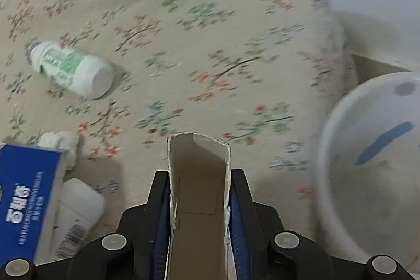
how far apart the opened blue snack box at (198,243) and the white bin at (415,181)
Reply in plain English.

Straight-line distance, the opened blue snack box at (198,243) to the white bin at (415,181): 34.6cm.

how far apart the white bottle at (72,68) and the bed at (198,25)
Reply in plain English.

Straight-line distance, the white bottle at (72,68) to the bed at (198,25): 13.1cm.

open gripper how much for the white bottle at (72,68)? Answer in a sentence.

Width-wise, the white bottle at (72,68) comes in at 4.1cm.

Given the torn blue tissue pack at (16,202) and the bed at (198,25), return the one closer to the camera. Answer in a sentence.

For the torn blue tissue pack at (16,202) versus the bed at (198,25), closer to the camera is the torn blue tissue pack.

